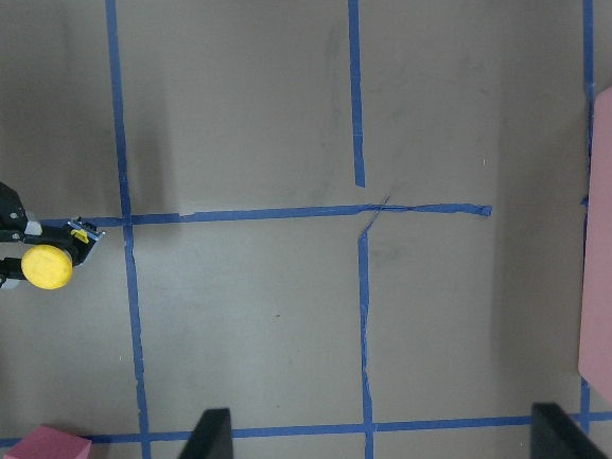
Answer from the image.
> Where does the yellow cap located at (46,264) lie vertically with respect to the gripper's line of approach, according to the wrist camera (inches)?
0.5 inches up
> Would the gripper have to move left or right to meet the yellow cap located at (46,264)?
Left
> Camera-to-yellow cap located at (46,264) range (inches)?
Approx. 15.6 inches
